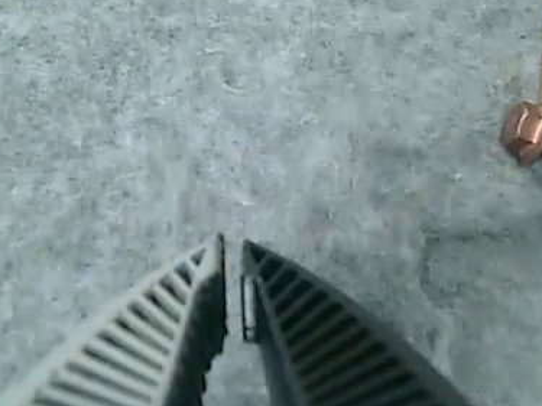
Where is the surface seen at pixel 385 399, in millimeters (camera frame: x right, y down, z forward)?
(16, 27, 90)

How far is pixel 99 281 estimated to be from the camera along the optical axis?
170 millimetres

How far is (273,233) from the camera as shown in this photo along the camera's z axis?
0.590 feet

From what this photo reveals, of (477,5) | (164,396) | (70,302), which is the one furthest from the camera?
(477,5)

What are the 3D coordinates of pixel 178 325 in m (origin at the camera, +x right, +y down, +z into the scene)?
(-0.015, 0.019, 0.105)

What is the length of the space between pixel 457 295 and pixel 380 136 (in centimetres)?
5.1

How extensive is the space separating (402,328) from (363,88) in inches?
2.91

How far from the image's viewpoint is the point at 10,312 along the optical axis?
0.545ft

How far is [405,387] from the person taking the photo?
91 millimetres

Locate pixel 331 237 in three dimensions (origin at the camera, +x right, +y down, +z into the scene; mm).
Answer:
(17, 10, 181)

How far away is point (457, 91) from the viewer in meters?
0.203

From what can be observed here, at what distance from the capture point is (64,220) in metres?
0.176

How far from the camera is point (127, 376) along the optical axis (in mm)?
95

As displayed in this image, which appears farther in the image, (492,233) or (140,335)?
(492,233)

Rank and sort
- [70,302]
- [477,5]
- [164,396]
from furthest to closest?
[477,5] → [70,302] → [164,396]

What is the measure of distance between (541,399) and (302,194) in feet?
0.270

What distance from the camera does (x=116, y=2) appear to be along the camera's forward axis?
0.667 ft

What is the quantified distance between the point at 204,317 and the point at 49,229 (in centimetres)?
7.9

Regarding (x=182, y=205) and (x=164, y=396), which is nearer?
(x=164, y=396)

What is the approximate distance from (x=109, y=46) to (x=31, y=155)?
0.134 ft

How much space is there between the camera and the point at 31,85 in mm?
190

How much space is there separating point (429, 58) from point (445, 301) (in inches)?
3.13
